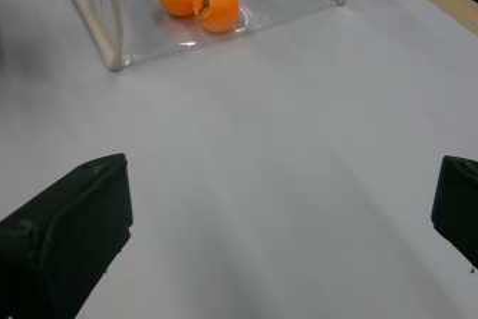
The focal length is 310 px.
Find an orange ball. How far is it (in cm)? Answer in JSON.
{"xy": [216, 0], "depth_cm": 26.0}
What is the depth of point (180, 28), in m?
0.289
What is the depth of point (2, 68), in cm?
24.4
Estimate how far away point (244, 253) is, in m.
0.186
